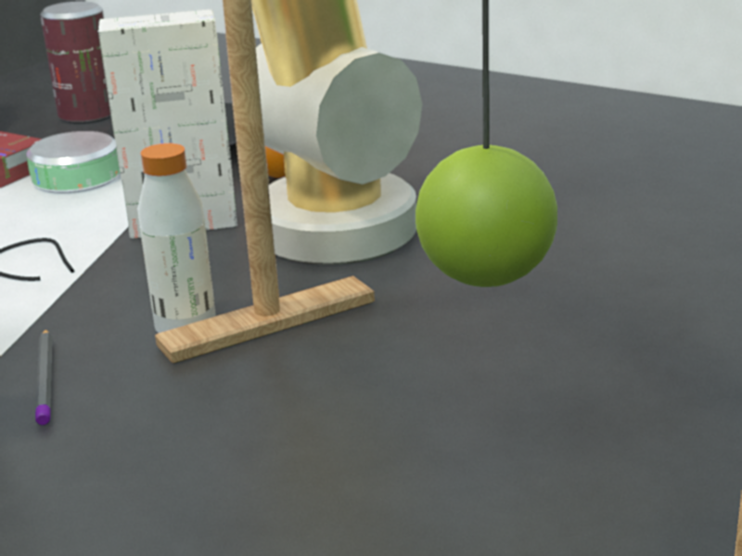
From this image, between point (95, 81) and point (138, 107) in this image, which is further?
point (95, 81)

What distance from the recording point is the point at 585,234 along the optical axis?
96.7 cm

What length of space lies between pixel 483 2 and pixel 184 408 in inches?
14.14

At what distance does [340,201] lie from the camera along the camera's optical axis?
94.2 centimetres

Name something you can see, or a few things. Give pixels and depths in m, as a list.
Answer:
- ball (486, 216): 0.522 m

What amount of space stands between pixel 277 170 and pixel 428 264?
225 millimetres

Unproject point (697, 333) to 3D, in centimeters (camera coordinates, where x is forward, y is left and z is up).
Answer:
(81.1, -22.5, -3.8)

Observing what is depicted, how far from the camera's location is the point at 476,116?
4.123 feet

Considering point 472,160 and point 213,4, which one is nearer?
point 472,160

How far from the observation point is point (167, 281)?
2.696ft

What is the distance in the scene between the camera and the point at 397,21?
4737 millimetres

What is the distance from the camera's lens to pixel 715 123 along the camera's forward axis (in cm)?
119.8

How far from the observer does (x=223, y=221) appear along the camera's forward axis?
3.318ft

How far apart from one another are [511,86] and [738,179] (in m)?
0.36

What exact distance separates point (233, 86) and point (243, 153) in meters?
0.05

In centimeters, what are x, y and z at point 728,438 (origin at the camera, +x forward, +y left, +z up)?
(69.5, -21.1, -9.5)

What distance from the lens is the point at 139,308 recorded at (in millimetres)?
886
